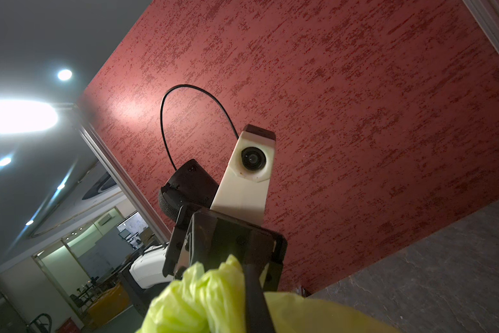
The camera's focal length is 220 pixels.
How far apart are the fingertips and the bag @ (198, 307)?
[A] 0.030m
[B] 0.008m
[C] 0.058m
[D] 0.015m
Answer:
A
